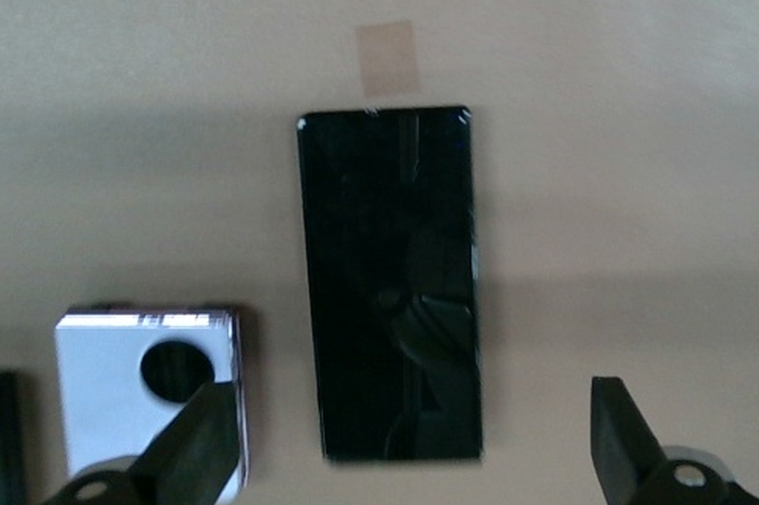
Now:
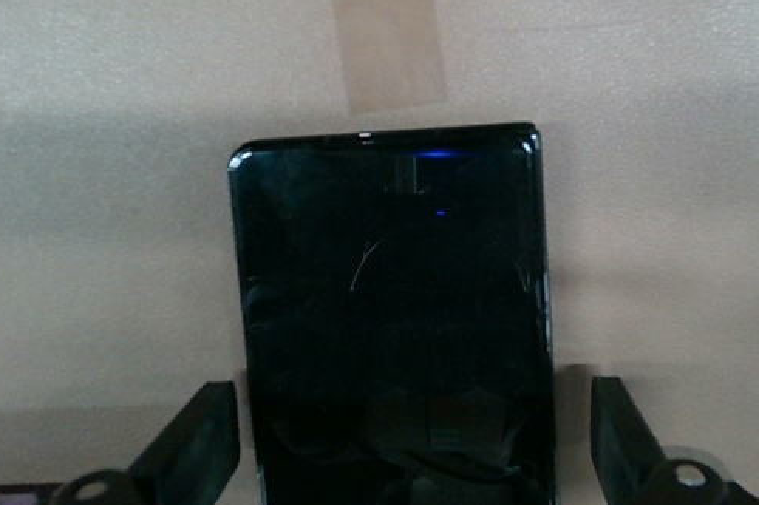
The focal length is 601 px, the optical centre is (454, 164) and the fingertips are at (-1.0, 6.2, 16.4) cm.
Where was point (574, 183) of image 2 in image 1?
[493, 142]
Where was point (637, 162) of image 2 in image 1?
[531, 130]
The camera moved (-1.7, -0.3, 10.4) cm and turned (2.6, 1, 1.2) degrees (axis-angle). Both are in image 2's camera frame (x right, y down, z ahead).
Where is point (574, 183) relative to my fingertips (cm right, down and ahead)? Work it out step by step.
In image 1: (493, 142)
Lens distortion: small
Corrected for the turn = (493, 142) rotated by (-2.6, -1, -1.2) degrees = (482, 169)
Shift in x = 482 - 574 = -92 px
Pixels from centre = 482 - 454 = 28 px
Depth = (focal length * move right - pixels from centre * move ahead) / shift = (601 * (-1.7) - 28 * 10.4) / (-92) = (-1021.7 - 291.2) / (-92) = -1312.9 / (-92) = 14.3 cm
Right of the camera = (x - centre x) * depth / focal length = (574 - 454) * 14.3 / 601 = 2.9 cm
Down from the camera = (y - centre y) * depth / focal length = (183 - 164) * 14.3 / 601 = 0.5 cm
From the fingertips = (right, down, depth) - fingertips = (2.9, 0.5, 14.3) - (-1.0, 6.2, 16.4) = (3.9, -5.7, -2.1) cm
Between the fingers? no
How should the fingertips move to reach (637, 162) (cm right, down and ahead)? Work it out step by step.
In image 1: (531, 130)
Lens distortion: small
Corrected for the turn = (531, 130) rotated by (-2.6, -1, -1.2) degrees = (520, 156)
Shift in x = 520 - 637 = -117 px
Pixels from centre = 520 - 454 = 66 px
Depth = (focal length * move right - pixels from centre * move ahead) / shift = (601 * (-1.7) - 66 * 10.4) / (-117) = (-1021.7 - 686.4) / (-117) = -1708.1 / (-117) = 14.6 cm
Right of the camera = (x - centre x) * depth / focal length = (637 - 454) * 14.6 / 601 = 4.4 cm
Down from the camera = (y - centre y) * depth / focal length = (162 - 164) * 14.6 / 601 = 0.0 cm
From the fingertips = (right, down, depth) - fingertips = (4.4, 0.0, 14.6) - (-1.0, 6.2, 16.4) = (5.4, -6.2, -1.8) cm
Between the fingers? no
